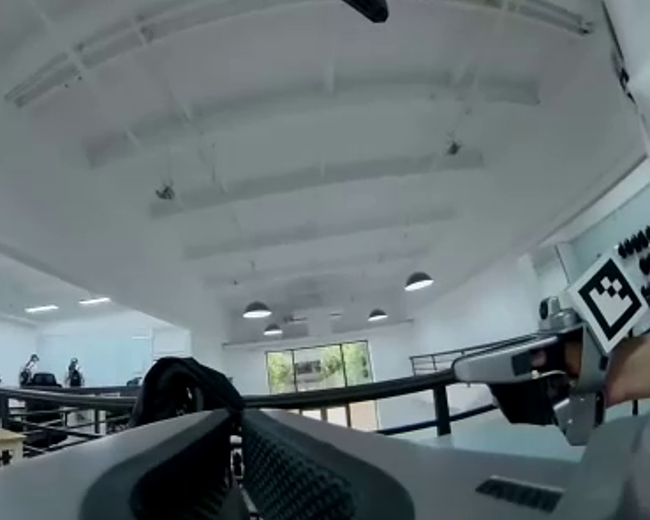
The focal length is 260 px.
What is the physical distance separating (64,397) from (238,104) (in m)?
2.99

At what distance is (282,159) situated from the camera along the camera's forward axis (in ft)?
11.21

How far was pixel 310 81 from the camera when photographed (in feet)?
8.01

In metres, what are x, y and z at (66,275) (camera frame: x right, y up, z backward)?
(-2.518, -0.115, -1.803)

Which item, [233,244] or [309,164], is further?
[233,244]

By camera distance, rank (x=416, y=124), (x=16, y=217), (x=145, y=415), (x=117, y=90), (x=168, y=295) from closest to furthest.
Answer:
(x=145, y=415)
(x=16, y=217)
(x=117, y=90)
(x=416, y=124)
(x=168, y=295)

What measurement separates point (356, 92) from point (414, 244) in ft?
14.28

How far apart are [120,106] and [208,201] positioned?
6.122 feet

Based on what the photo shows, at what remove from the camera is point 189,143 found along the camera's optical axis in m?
2.51

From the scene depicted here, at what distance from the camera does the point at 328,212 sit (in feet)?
15.75

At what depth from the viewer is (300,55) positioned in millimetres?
2147

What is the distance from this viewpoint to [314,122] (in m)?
2.98

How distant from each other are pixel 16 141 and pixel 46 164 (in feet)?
1.29

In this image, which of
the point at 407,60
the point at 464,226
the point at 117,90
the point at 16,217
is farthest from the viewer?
the point at 464,226

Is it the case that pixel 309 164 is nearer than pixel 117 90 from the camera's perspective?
No

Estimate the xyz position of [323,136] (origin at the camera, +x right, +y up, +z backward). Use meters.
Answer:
(0.037, 1.508, -3.230)

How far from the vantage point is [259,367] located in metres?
6.74

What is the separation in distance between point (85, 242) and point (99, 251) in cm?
26.4

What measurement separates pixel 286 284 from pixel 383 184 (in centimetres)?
360.4

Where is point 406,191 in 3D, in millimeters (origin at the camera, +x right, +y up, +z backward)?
(1388, 1145, -4659)

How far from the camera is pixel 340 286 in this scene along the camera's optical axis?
7.37 metres

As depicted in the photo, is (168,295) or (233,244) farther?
(233,244)

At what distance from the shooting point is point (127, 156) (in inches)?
89.77
